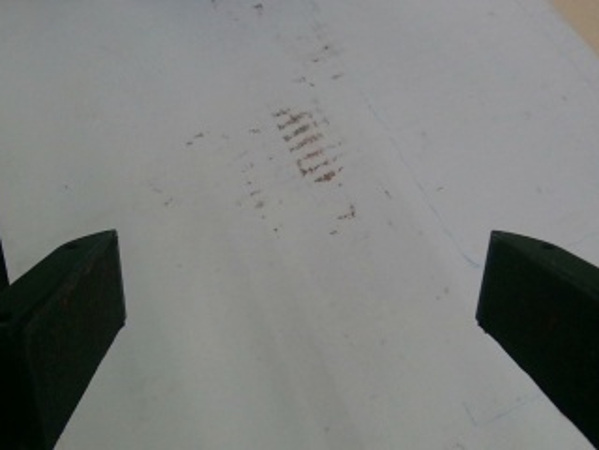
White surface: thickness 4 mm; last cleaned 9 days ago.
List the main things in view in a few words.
Two dark gripper fingers, white surface, brown marks
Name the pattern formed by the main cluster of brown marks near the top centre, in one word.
Stripes
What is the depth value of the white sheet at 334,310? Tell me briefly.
The camera is 278 millimetres from the white sheet at 334,310.
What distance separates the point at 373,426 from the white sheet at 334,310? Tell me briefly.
Around 74 millimetres, point to point.
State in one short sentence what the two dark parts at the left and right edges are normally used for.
They are gripper fingers used for grasping and holding objects.
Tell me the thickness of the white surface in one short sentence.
The white surface is 4 mm thick.
